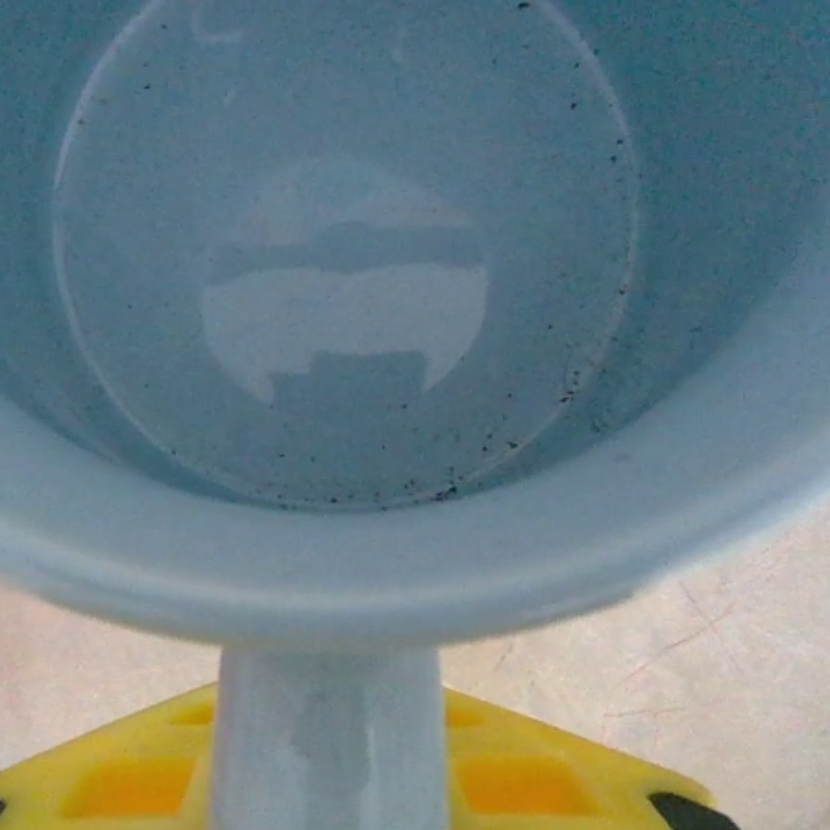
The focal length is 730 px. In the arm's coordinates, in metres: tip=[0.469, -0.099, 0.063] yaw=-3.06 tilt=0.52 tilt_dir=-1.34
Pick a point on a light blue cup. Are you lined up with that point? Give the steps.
Light blue cup: at (344, 276)
Going straight down, the gripper lands at: (322, 720)
Error right in the picture: about 0.003 m
Error up in the picture: about 0.059 m
Picture right, in the arm's axes = (cos(yaw), sin(yaw)) = (cos(-3.06), sin(-3.06)) = (-0.997, -0.082)
Picture up, in the arm's axes = (-sin(yaw), cos(yaw)) = (0.082, -0.997)
Move = error right * picture right + error up * picture up = 0.003 * (-0.997, -0.082) + 0.059 * (0.082, -0.997) = (0.002, -0.059) m
Goal = tip + move = (0.469, -0.099) + (0.002, -0.059) = (0.471, -0.158) m
Distance to move = sqrt(0.002^2 + (-0.059)^2) = 0.059 m
Lined up (within 0.02 m)? 0.059 >= 0.02, so no
